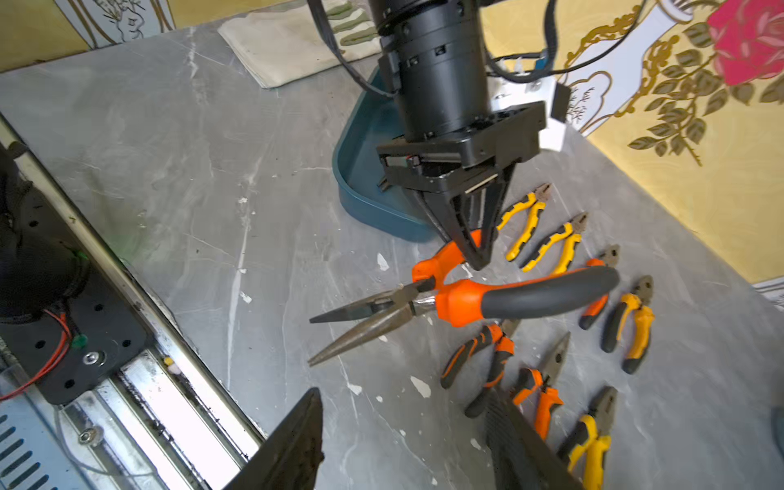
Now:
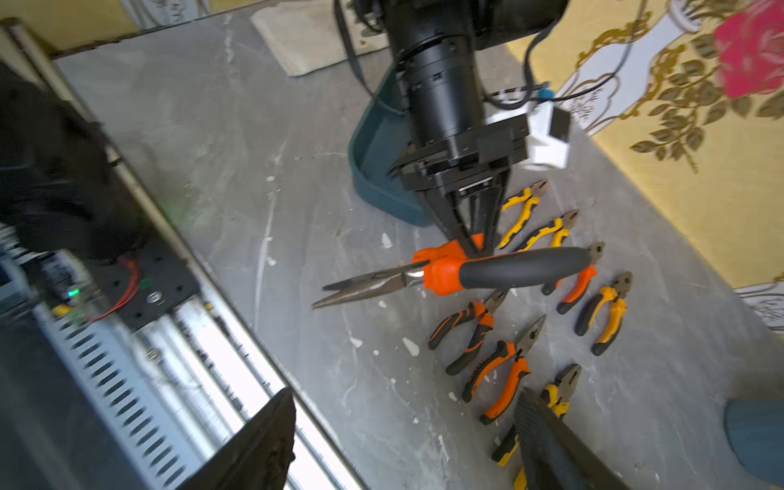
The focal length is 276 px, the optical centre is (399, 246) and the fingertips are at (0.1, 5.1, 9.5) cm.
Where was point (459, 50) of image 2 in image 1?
[466, 12]
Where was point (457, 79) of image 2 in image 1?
[465, 54]
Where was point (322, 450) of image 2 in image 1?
out of view
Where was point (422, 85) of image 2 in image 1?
[420, 61]
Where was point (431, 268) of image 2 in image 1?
[447, 298]
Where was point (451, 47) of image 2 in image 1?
[458, 10]
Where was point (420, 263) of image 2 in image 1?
[425, 283]
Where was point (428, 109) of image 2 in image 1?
[426, 93]
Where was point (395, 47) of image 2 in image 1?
[380, 9]
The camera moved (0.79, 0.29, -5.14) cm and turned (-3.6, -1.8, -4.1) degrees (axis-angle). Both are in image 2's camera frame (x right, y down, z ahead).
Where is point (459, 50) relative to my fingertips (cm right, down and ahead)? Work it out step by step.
In image 1: (466, 12)
Lens distortion: small
Without the rotation = (466, 12) rotated by (3.6, 1.8, 4.1) degrees = (498, -16)
Parallax in y = -16 - 50 = -66 px
Pixels from centre = -16 - 246 = -262 px
Depth = (focal length · move down - pixels from centre · move ahead) / parallax = (276 · 0.29 - (-262) · (-5.14)) / (-66) = (80.04 - 1346.68) / (-66) = -1266.64 / (-66) = 19.2 cm
Right of the camera ≈ 4.1 cm
Down from the camera ≈ -12.8 cm
From the fingertips = (right, down, depth) - fingertips = (4.1, -12.8, 19.2) - (0.1, 5.1, 9.5) = (4.0, -17.9, 9.7) cm
Between the fingers? no
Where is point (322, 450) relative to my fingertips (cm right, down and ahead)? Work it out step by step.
In image 1: out of view, so can't triangulate
Depth ≈ 29.5 cm
Right of the camera ≈ -8.4 cm
Down from the camera ≈ 20.4 cm
From the fingertips = (right, down, depth) - fingertips = (-8.4, 20.4, 29.5) - (0.1, 5.1, 9.5) = (-8.5, 15.3, 20.0) cm
Between the fingers? no
